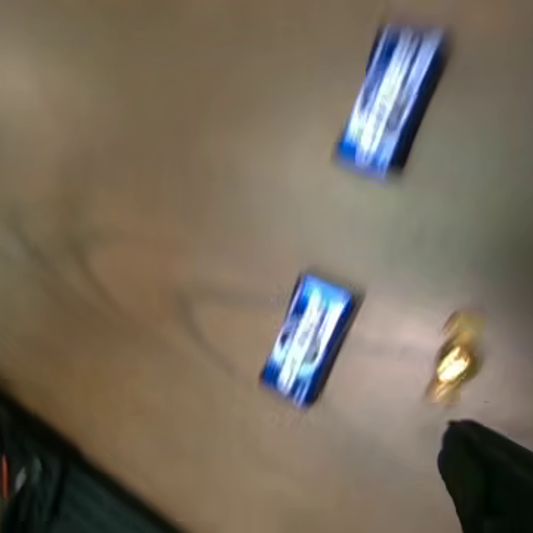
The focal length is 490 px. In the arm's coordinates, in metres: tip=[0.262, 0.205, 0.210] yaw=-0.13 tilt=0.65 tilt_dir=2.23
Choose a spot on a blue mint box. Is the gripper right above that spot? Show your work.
Blue mint box: pixel (406, 61)
Spot straight below the gripper: (400, 307)
Error right in the picture ~ 0.002 m
Error up in the picture ~ 0.138 m
Picture right, in the arm's axes = (cos(yaw), sin(yaw)) = (cos(-0.13), sin(-0.13)) = (0.992, -0.130)
Picture up, in the arm's axes = (-sin(yaw), cos(yaw)) = (0.130, 0.992)
Move = error right * picture right + error up * picture up = 0.002 * (0.992, -0.130) + 0.138 * (0.130, 0.992) = (0.020, 0.137) m
Goal = tip + move = (0.262, 0.205) + (0.020, 0.137) = (0.282, 0.342) m
Distance to move = sqrt(0.020**2 + 0.137**2) = 0.138 m
Lined up (within 0.02 m)? 0.138 >= 0.02, so no
